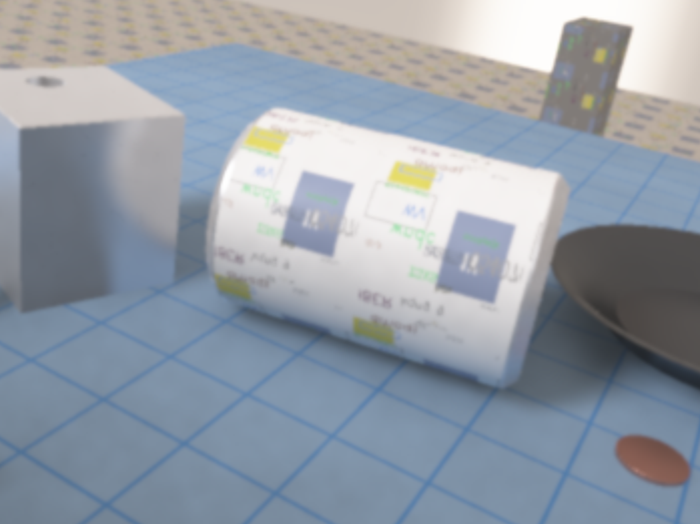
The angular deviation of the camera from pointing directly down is 65 degrees.
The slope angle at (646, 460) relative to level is 0 degrees.
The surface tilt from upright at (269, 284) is 17 degrees.
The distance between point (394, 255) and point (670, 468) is 10.5 cm.
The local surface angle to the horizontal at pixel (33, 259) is 90 degrees.
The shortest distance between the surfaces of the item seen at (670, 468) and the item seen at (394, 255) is 3.5 cm.
